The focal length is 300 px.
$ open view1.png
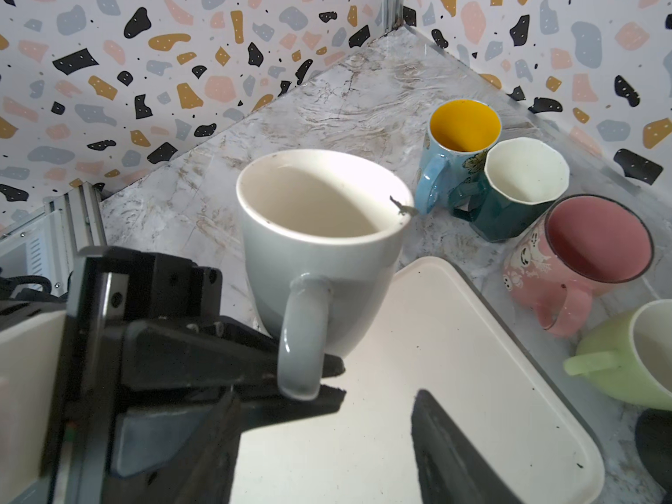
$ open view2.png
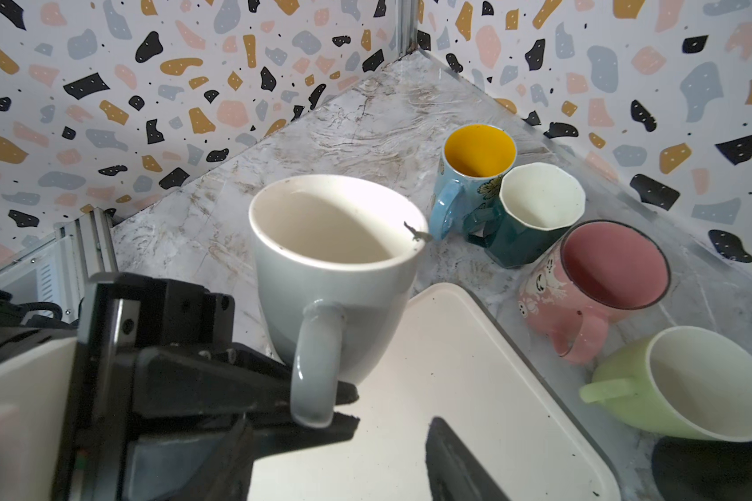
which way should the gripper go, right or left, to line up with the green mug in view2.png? Right.
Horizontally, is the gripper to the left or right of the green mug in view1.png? Left.
